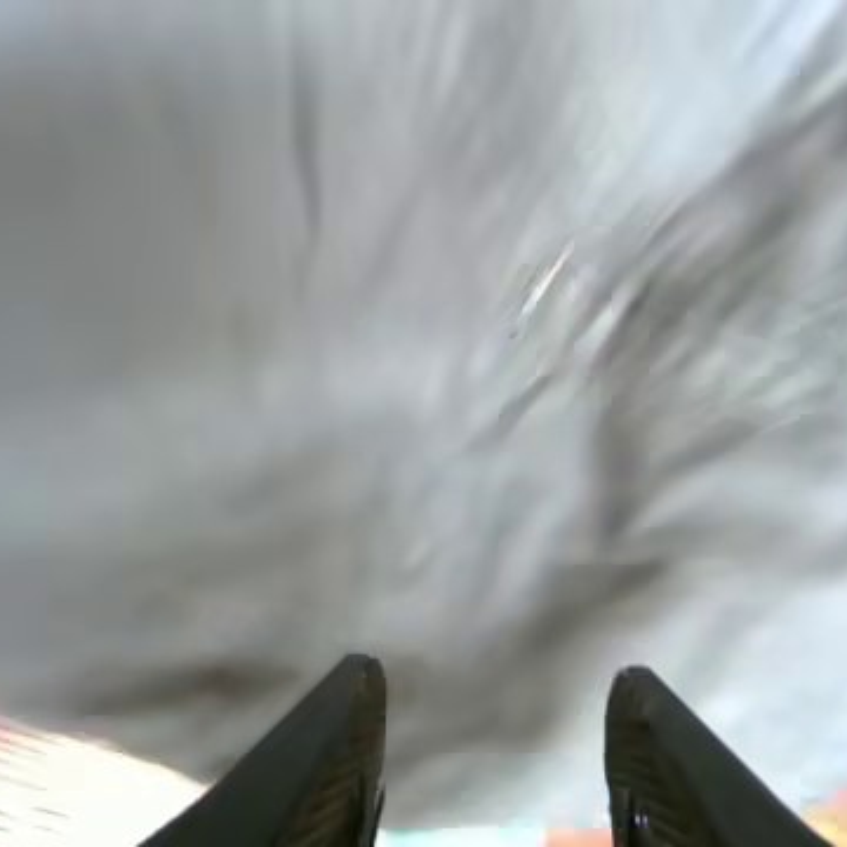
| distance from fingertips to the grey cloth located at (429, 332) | 6 inches. |
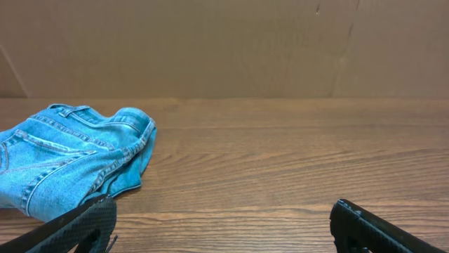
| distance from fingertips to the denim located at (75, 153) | 11 inches. |
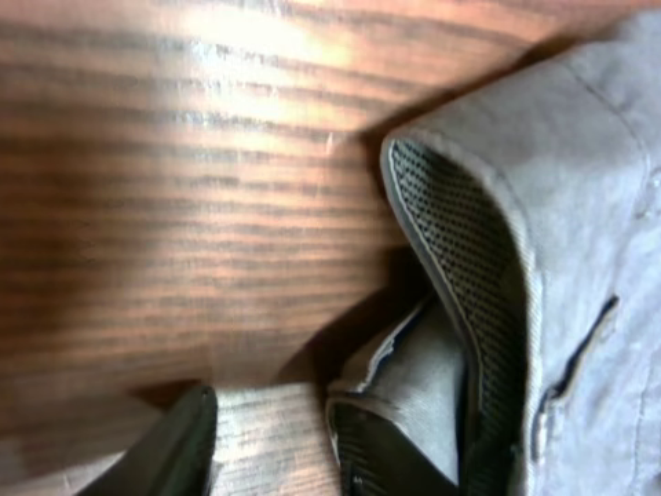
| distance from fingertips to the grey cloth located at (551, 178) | 3 inches. |
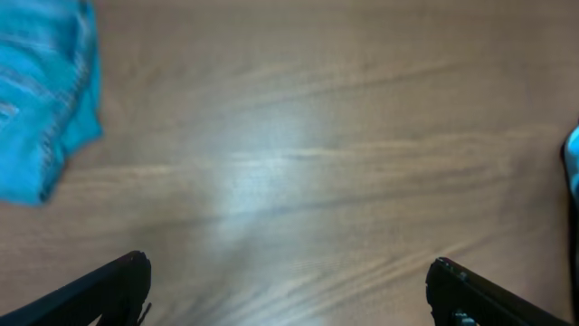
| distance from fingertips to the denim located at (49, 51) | 13 inches. |
